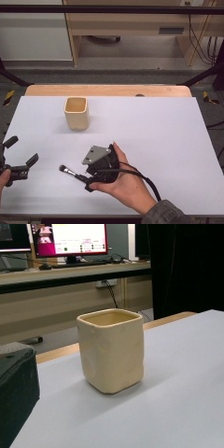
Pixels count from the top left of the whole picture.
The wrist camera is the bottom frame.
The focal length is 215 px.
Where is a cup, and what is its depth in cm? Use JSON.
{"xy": [111, 348], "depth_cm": 28.4}
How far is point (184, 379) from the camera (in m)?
0.35
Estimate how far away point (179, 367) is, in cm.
38.6
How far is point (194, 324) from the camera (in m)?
0.61
